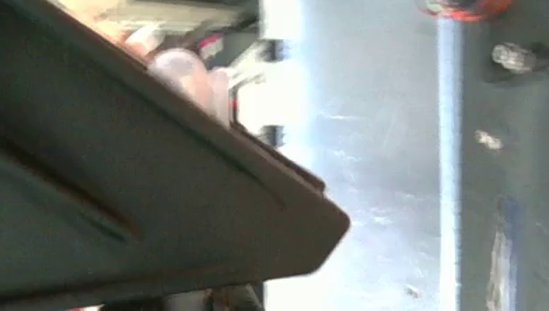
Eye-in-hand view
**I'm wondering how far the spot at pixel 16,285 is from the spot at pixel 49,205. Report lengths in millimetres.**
15 millimetres or so.

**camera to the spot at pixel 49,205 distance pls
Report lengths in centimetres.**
The depth is 9.2 centimetres.

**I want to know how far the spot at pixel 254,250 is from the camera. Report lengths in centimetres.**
9.7 centimetres.

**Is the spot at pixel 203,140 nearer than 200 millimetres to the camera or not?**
Yep.

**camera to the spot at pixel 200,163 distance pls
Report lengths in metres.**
Around 0.093 metres.

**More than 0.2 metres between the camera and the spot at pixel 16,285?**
Nope.

